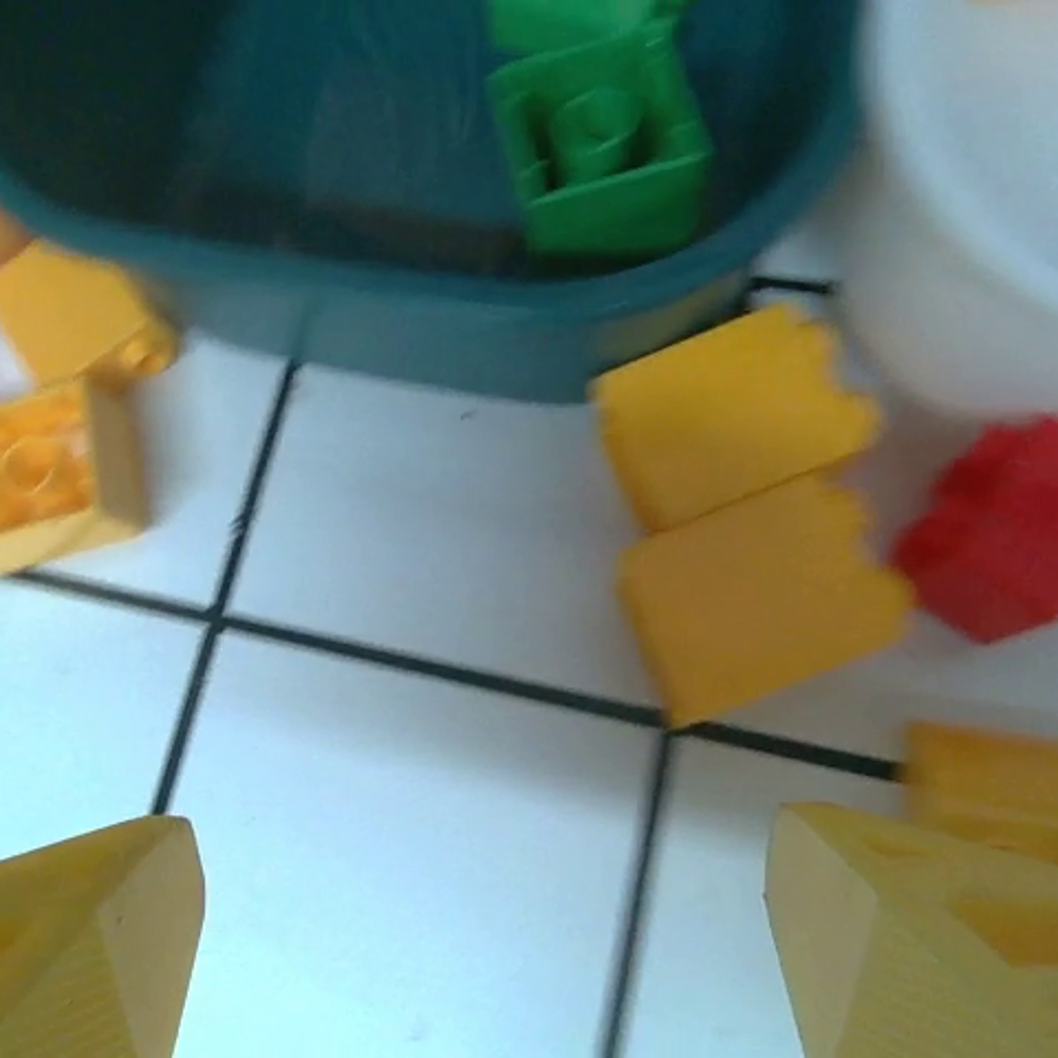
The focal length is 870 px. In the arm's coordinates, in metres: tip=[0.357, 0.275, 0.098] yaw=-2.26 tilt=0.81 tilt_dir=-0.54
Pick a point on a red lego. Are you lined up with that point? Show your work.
Red lego: pixel (1021, 519)
Going straight down, the gripper lands at: (542, 848)
Error right in the picture ≈ 0.085 m
Error up in the picture ≈ 0.051 m
Picture right, in the arm's axes = (cos(yaw), sin(yaw)) = (cos(-2.26), sin(-2.26)) = (-0.636, -0.772)
Picture up, in the arm's axes = (-sin(yaw), cos(yaw)) = (0.772, -0.636)
Move = error right * picture right + error up * picture up = 0.085 * (-0.636, -0.772) + 0.051 * (0.772, -0.636) = (-0.015, -0.098) m
Target = tip + move = (0.357, 0.275) + (-0.015, -0.098) = (0.342, 0.177) m
Distance to move = sqrt((-0.015)^2 + (-0.098)^2) = 0.099 m
Lined up (within 0.02 m)? 0.099 >= 0.02, so no
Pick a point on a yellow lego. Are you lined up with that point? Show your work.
Yellow lego: pixel (732, 413)
Going straight down, the gripper lands at: (542, 848)
Error right in the picture ≈ 0.040 m
Error up in the picture ≈ 0.074 m
Picture right, in the arm's axes = (cos(yaw), sin(yaw)) = (cos(-2.26), sin(-2.26)) = (-0.636, -0.772)
Picture up, in the arm's axes = (-sin(yaw), cos(yaw)) = (0.772, -0.636)
Move = error right * picture right + error up * picture up = 0.040 * (-0.636, -0.772) + 0.074 * (0.772, -0.636) = (0.032, -0.078) m
Target = tip + move = (0.357, 0.275) + (0.032, -0.078) = (0.389, 0.197) m
Distance to move = sqrt(0.032^2 + (-0.078)^2) = 0.084 m
Lined up (within 0.02 m)? 0.084 >= 0.02, so no
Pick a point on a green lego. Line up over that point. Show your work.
Green lego: pixel (605, 137)
Going straight down, the gripper lands at: (542, 848)
Error right in the picture ≈ 0.021 m
Error up in the picture ≈ 0.127 m
Picture right, in the arm's axes = (cos(yaw), sin(yaw)) = (cos(-2.26), sin(-2.26)) = (-0.636, -0.772)
Picture up, in the arm's axes = (-sin(yaw), cos(yaw)) = (0.772, -0.636)
Move = error right * picture right + error up * picture up = 0.021 * (-0.636, -0.772) + 0.127 * (0.772, -0.636) = (0.085, -0.097) m
Target = tip + move = (0.357, 0.275) + (0.085, -0.097) = (0.442, 0.178) m
Distance to move = sqrt(0.085^2 + (-0.097)^2) = 0.129 m
Lined up already (within 0.02 m)? 0.129 >= 0.02, so no
